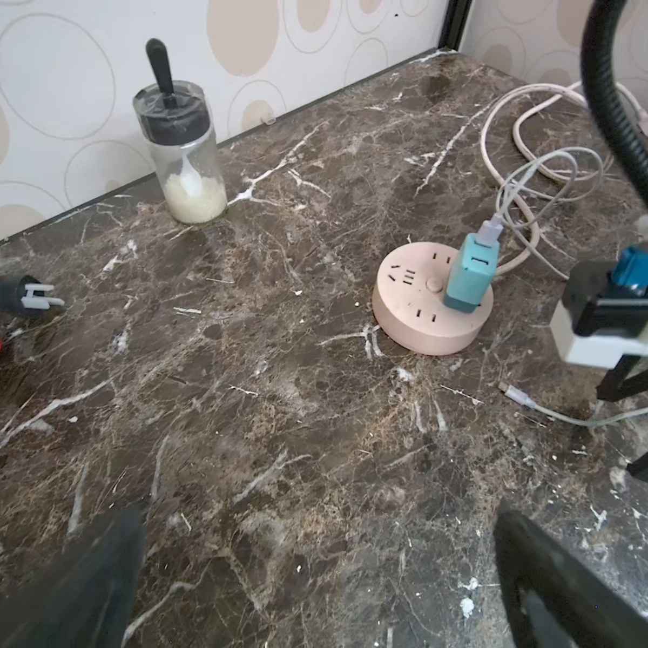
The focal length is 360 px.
Which one is less far from the gripper tips: the plug at column 15, row 293 or the teal adapter?
Answer:
The teal adapter.
Along the approach direction, how far is the round pink power strip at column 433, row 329 past the fingertips? Answer in m.
Answer:
0.198 meters.
quick check: the round pink power strip left or right of the tool tip
Answer:
Right.
